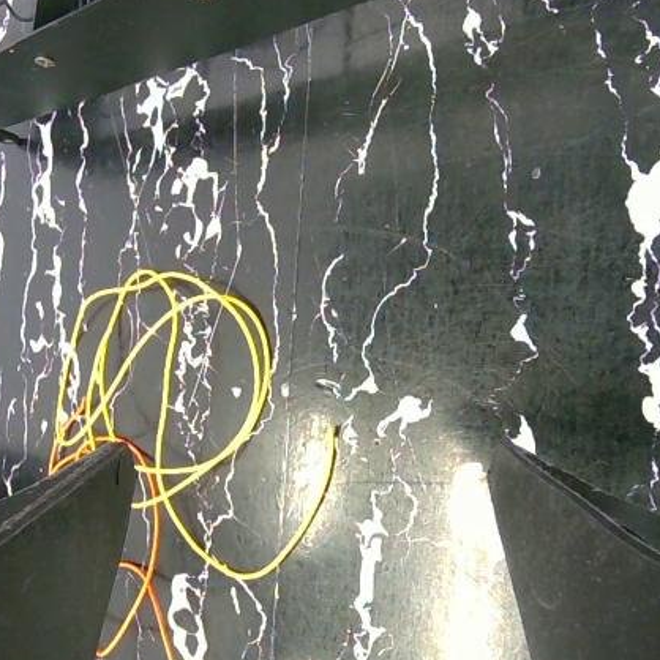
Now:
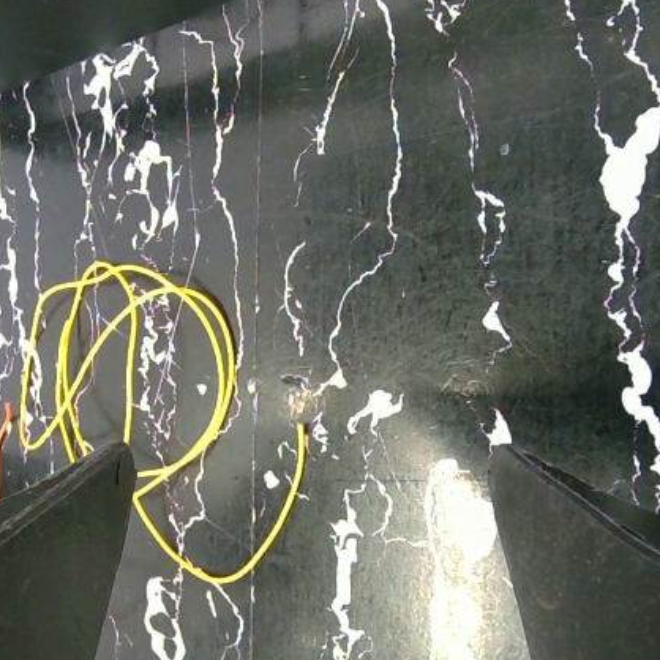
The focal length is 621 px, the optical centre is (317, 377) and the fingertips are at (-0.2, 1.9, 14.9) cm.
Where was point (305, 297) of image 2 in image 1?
[341, 307]
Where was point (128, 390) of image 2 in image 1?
[164, 392]
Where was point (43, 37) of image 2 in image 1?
[107, 59]
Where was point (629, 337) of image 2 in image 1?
[650, 349]
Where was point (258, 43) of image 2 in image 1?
[305, 70]
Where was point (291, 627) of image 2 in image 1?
[313, 624]
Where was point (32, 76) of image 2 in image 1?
[89, 95]
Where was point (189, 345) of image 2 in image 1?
[226, 350]
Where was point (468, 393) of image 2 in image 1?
[494, 400]
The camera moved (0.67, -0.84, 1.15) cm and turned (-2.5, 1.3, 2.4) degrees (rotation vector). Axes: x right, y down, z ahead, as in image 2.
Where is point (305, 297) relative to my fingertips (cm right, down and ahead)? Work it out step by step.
Match in image 1: (341, 307)
Lens distortion: small
Without the rotation = (341, 307) rotated by (2.5, -1.3, -2.4) degrees = (323, 279)
Shift in x = 323 - 305 = 18 px
Pixels from centre = 323 - 317 = 6 px
Depth = (focal length * move right - pixels from centre * move ahead) / shift = (621 * 0.67 - 6 * 1.15) / 18 = (416.07 - 6.9) / 18 = 409.17 / 18 = 22.7 cm
Right of the camera = (x - centre x) * depth / focal length = (305 - 317) * 22.7 / 621 = -0.4 cm
Down from the camera = (y - centre y) * depth / focal length = (297 - 377) * 22.7 / 621 = -2.9 cm
Offset = (right, down, depth) - fingertips = (-0.4, -2.9, 22.7) - (-0.2, 1.9, 14.9) = (-0.2, -4.8, 7.8) cm
Between the fingers? no
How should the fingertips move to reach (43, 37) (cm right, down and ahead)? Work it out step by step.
Match in image 1: (107, 59)
Lens distortion: small
Without the rotation = (107, 59) rotated by (2.5, -1.3, -2.4) degrees = (72, 31)
Shift in x = 72 - 43 = 29 px
Pixels from centre = 72 - 317 = -245 px
Depth = (focal length * move right - pixels from centre * move ahead) / shift = (621 * 0.67 - (-245) * 1.15) / 29 = (416.07 - (-281.75)) / 29 = 697.82 / 29 = 24.1 cm
Right of the camera: about -10.8 cm
Down from the camera: about -13.4 cm
Offset = (right, down, depth) - fingertips = (-10.8, -13.4, 24.1) - (-0.2, 1.9, 14.9) = (-10.6, -15.3, 9.2) cm
Between the fingers? no
